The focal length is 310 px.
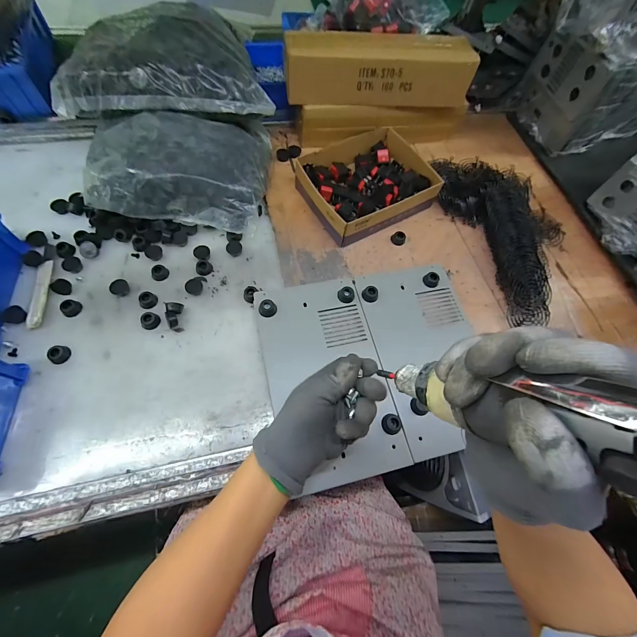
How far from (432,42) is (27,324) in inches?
29.76

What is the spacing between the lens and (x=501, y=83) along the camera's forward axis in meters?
0.712

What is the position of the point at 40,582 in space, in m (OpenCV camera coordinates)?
(-0.858, 0.817, 0.973)

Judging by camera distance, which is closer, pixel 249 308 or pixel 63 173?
pixel 249 308

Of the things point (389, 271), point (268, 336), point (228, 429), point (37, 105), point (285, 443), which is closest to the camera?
point (285, 443)

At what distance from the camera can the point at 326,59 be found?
49.8 centimetres

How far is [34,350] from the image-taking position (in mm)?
419

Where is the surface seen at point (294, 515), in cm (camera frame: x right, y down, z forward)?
(-3.5, 28.6, 45.6)

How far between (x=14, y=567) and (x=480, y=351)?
1453 millimetres

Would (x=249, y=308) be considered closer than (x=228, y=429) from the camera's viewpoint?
No

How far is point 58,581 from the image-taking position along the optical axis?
1000mm

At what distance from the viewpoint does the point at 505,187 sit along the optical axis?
22.87 inches

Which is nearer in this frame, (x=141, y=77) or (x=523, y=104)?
(x=141, y=77)

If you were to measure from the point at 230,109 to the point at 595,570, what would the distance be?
0.672 meters

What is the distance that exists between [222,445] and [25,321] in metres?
0.320

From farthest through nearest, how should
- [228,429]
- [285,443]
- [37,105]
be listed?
[37,105] > [228,429] > [285,443]

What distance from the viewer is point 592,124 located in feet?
1.927

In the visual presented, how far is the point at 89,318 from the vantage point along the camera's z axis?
0.446m

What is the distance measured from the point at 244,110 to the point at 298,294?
1.035 feet

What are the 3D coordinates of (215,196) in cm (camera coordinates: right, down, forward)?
(-16.2, -19.1, 49.4)

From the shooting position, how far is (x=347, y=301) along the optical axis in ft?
1.542

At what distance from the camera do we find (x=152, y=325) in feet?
1.451

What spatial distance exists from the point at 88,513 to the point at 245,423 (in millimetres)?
188
